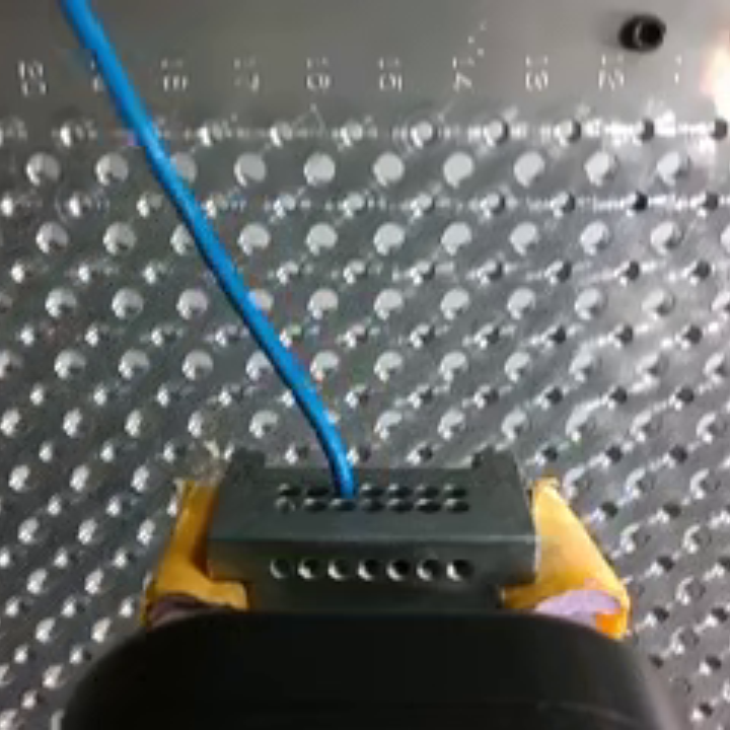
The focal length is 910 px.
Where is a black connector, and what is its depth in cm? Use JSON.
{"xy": [369, 527], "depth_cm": 11.5}
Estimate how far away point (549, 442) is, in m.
0.291
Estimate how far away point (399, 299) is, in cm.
27.6
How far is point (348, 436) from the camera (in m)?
0.293
